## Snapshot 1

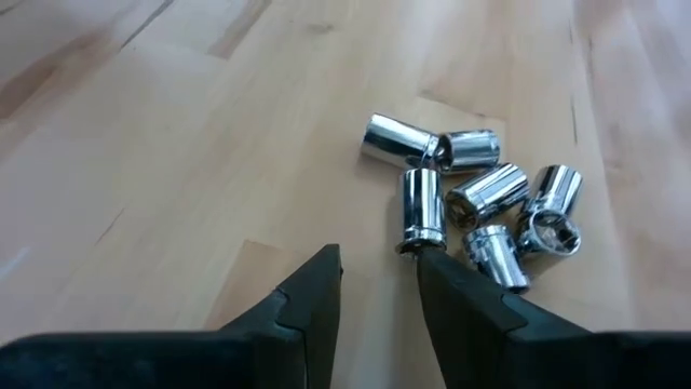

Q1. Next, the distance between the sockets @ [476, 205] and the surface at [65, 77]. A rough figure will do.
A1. I get 168 mm.

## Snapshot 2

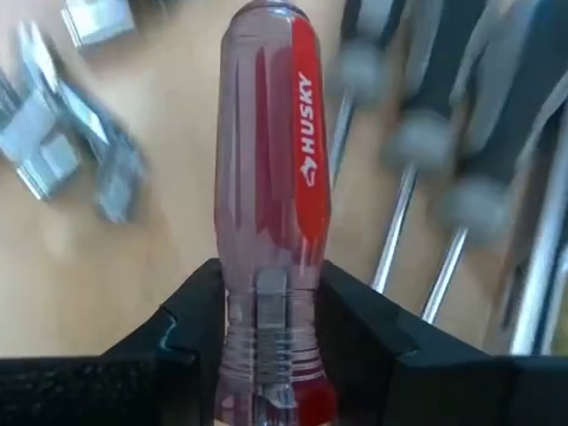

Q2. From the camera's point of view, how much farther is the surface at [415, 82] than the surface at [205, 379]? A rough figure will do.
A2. By about 71 mm.

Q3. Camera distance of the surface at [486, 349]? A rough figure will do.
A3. It's about 125 mm away.

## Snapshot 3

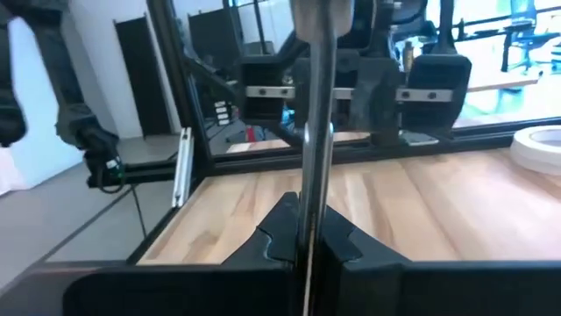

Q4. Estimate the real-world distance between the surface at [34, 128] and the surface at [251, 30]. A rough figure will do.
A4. approx 2781 mm

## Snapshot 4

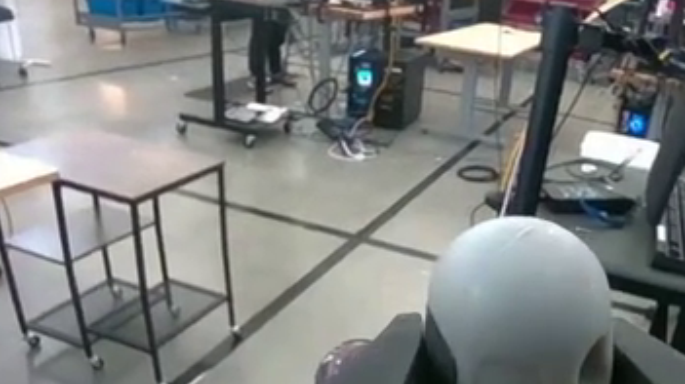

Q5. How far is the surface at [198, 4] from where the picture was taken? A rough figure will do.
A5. Roughly 4311 mm.

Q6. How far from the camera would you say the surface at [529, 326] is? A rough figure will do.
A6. 81 mm.

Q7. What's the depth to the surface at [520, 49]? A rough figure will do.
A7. Approximately 4427 mm.

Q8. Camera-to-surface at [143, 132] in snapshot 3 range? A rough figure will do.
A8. Somewhere near 4167 mm.

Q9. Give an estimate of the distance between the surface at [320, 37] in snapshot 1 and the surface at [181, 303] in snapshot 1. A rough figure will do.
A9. Estimated: 140 mm.

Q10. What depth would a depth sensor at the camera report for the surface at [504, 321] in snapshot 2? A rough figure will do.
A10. 125 mm.

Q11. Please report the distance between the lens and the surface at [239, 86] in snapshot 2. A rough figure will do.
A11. Estimated at 89 mm.

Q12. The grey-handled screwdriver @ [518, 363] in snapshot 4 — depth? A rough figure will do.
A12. The camera is 80 mm from the grey-handled screwdriver @ [518, 363] in snapshot 4.

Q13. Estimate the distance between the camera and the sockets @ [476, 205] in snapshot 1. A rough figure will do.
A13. Close to 119 mm.

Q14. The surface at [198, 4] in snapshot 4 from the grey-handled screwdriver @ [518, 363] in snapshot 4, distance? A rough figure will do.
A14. Straight line: 4491 mm.

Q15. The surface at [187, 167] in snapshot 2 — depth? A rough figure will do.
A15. It's roughly 139 mm from the lens.

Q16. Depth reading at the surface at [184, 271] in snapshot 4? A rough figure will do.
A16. The depth is 2831 mm.

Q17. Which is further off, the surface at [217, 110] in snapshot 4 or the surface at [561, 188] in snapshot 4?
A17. The surface at [217, 110] in snapshot 4, by depth.

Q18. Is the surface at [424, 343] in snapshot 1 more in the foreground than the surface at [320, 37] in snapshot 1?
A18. yes

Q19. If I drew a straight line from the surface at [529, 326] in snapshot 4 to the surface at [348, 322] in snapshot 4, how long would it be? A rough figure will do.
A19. I get 2539 mm.

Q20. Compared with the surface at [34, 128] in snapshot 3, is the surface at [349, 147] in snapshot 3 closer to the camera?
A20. yes

